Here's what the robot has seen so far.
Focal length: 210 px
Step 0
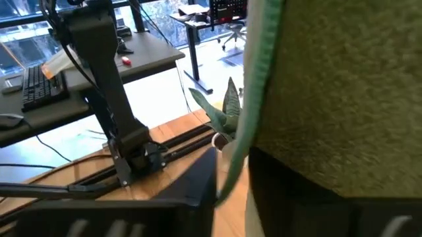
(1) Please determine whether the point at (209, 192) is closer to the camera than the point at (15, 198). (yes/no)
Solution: Yes.
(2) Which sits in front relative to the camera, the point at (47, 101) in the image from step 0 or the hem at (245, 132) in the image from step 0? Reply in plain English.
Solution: Between the point at (47, 101) in the image from step 0 and the hem at (245, 132) in the image from step 0, the one more in the foreground is the hem at (245, 132) in the image from step 0.
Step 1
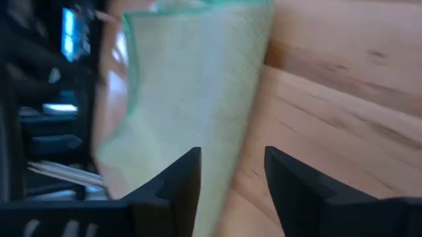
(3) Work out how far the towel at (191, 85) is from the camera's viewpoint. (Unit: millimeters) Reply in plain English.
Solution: The range from the camera to the towel at (191, 85) is 212mm.
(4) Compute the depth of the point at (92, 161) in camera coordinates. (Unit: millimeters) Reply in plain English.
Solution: The range from the camera to the point at (92, 161) is 496mm.
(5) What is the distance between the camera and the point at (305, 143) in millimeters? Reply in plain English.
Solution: The depth of the point at (305, 143) is 131mm.
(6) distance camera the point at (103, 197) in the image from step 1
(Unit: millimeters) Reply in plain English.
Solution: The distance between the lens and the point at (103, 197) in the image from step 1 is 442mm.
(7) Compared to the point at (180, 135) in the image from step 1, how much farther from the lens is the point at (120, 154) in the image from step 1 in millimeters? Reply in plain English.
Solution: The distance from the camera to the point at (120, 154) in the image from step 1 minus the distance to the point at (180, 135) in the image from step 1 comes out to 135mm.
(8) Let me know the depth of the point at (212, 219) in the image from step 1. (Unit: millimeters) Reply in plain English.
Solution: In camera coordinates, the point at (212, 219) in the image from step 1 has a depth of 194mm.
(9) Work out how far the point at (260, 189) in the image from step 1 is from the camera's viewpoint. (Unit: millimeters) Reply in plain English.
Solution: From the look of it, the point at (260, 189) in the image from step 1 is 155mm from the camera.
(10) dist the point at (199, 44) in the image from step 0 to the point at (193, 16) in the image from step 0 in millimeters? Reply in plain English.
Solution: The segment joining the point at (199, 44) in the image from step 0 and the point at (193, 16) in the image from step 0 has a length of 1265mm.
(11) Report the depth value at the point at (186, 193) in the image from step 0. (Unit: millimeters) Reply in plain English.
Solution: The point at (186, 193) in the image from step 0 has a depth from the camera of 61mm.
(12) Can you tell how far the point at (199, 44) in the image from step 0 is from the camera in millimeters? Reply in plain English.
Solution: The photo places the point at (199, 44) in the image from step 0 at a depth of 3598mm.
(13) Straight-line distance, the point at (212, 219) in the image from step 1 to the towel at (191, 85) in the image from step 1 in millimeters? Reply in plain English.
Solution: The distance from the point at (212, 219) in the image from step 1 to the towel at (191, 85) in the image from step 1 is 127mm.
